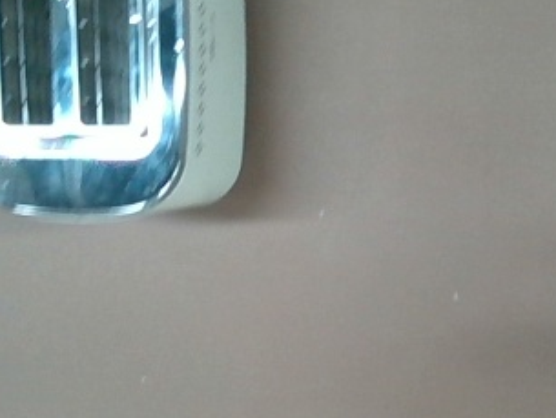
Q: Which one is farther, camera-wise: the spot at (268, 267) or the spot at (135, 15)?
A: spot at (268, 267)
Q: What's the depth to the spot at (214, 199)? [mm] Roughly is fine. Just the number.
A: 609
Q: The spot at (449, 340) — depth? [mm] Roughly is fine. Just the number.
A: 611
